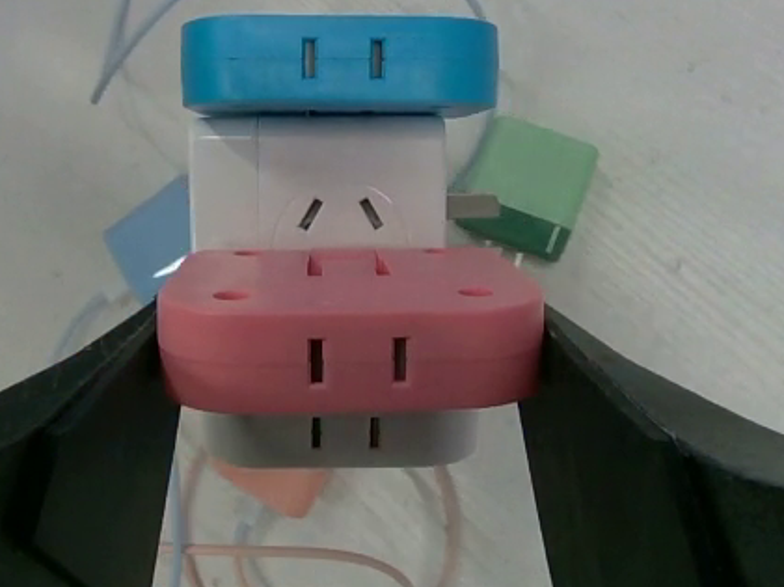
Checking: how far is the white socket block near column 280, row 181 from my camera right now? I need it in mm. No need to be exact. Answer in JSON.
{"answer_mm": 153}

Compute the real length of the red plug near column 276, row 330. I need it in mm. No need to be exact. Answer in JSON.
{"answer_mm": 61}

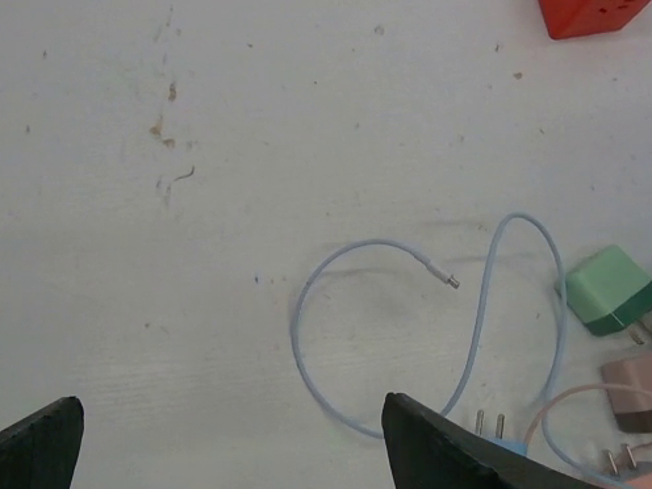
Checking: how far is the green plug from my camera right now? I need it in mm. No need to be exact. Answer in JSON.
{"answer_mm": 313}

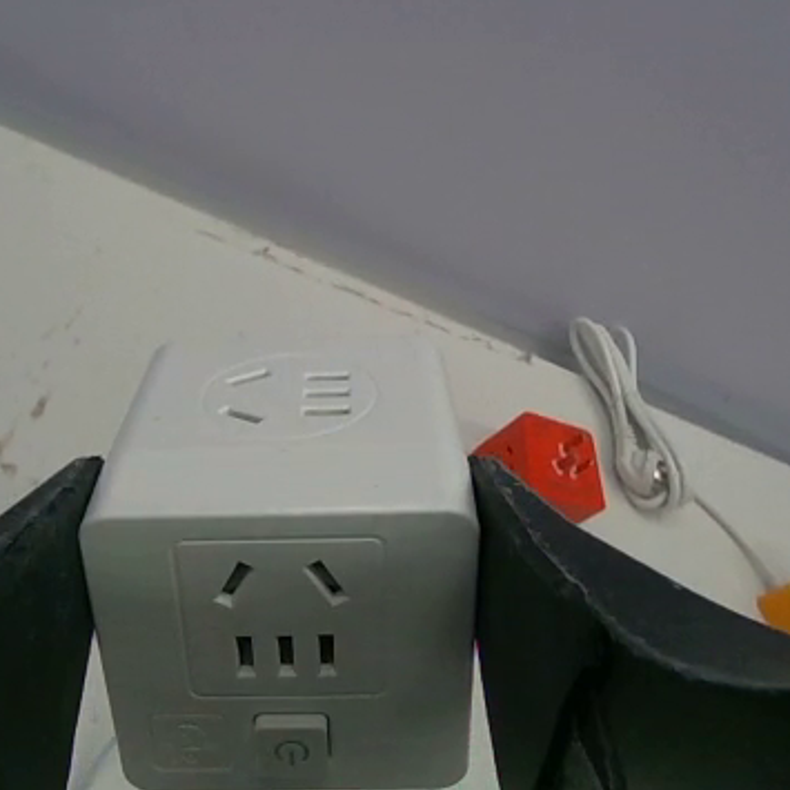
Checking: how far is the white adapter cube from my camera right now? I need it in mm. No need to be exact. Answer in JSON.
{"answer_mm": 123}

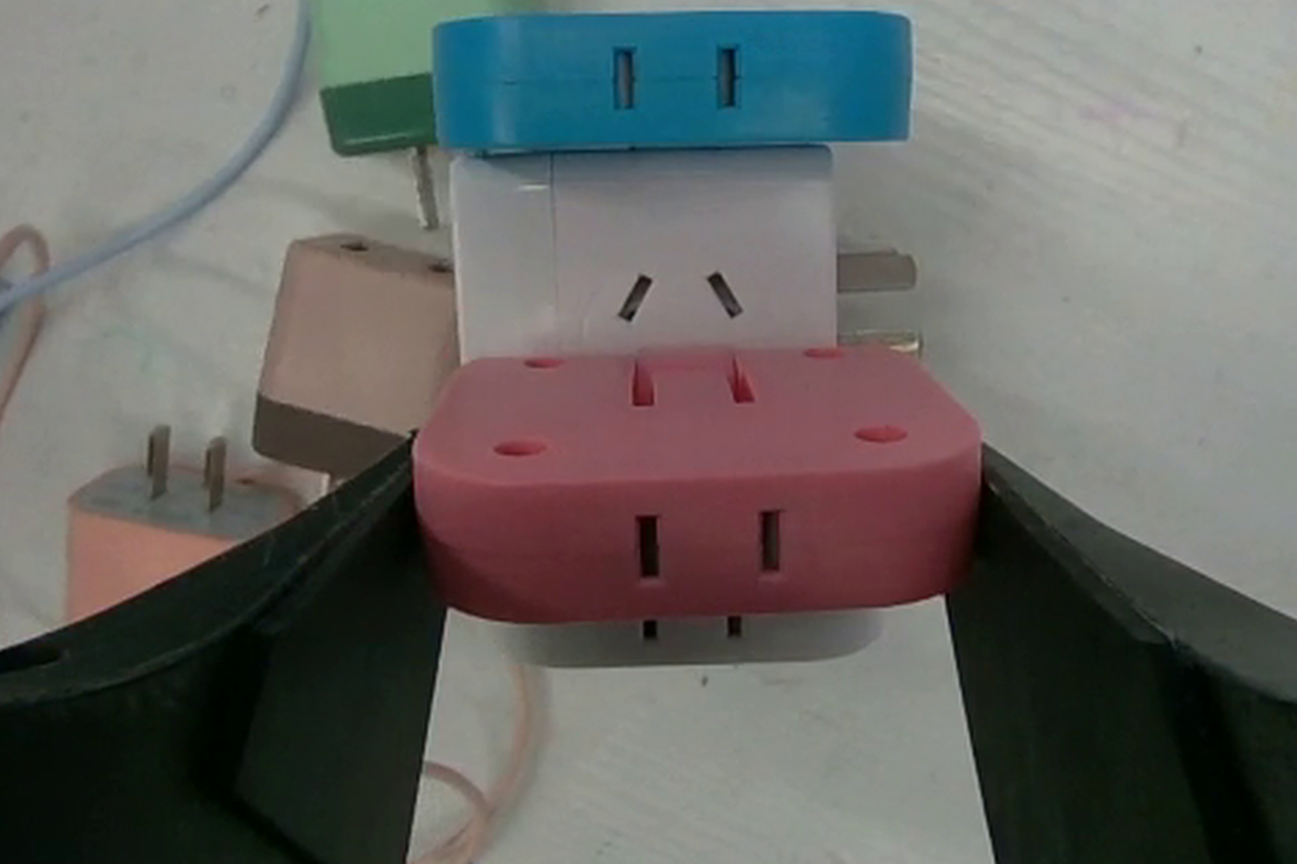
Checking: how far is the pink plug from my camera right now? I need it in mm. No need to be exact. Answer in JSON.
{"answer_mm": 113}

